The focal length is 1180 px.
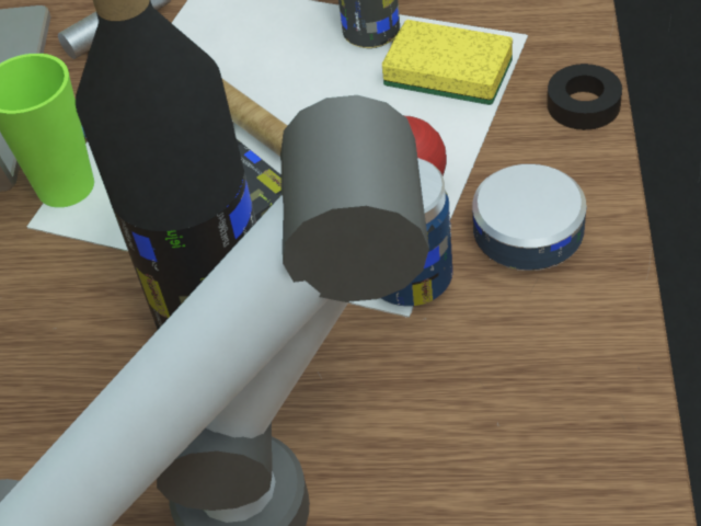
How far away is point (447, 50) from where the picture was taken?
1015 mm

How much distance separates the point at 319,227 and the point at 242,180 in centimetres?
24.9

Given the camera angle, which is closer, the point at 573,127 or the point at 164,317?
the point at 164,317

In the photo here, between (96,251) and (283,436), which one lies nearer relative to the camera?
(283,436)

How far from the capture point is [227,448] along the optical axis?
0.655m

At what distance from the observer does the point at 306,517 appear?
761 millimetres

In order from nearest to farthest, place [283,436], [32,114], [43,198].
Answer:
[283,436] → [32,114] → [43,198]

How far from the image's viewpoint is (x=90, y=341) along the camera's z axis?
0.884 m

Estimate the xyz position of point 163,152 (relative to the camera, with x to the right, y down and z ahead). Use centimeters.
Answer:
(-10.8, -6.4, 68.6)

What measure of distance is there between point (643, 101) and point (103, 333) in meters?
1.372

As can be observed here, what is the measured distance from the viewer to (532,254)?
866 millimetres

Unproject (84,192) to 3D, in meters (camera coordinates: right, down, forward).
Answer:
(-0.218, -0.058, 0.975)

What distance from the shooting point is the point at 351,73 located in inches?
41.24

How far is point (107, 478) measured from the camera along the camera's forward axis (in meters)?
0.583

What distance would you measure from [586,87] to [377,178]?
1.726ft

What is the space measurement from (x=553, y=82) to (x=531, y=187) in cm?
13.9

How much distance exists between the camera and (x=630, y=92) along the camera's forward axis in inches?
80.48
